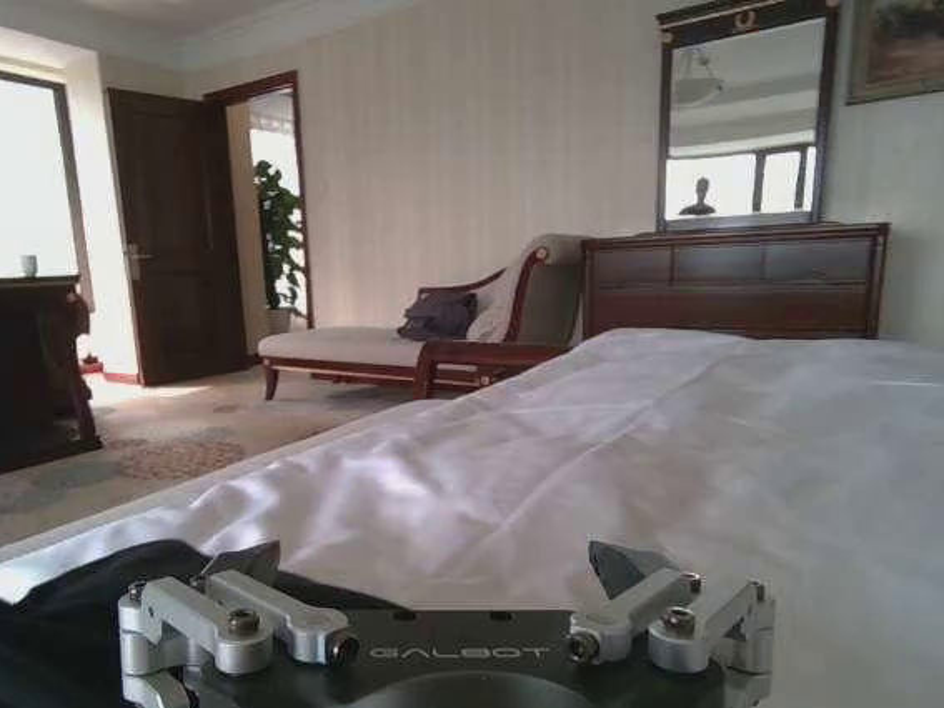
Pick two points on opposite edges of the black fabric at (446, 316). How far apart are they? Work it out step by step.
Physical size ≈ 36.3 cm
Opposite edges: (407, 316), (473, 316)
Size in the image = 473 - 407 = 66 px
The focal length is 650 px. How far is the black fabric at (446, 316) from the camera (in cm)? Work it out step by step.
Distance = focal length × physical size / size in the image = 650 × 36.3 / 66 = 357.5 cm
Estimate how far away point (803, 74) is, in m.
2.764
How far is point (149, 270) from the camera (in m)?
4.533
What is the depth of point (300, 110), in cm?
434.8
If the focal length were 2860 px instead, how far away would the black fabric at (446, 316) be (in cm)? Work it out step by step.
Distance = focal length × physical size / size in the image = 2860 × 36.3 / 66 = 1573.0 cm
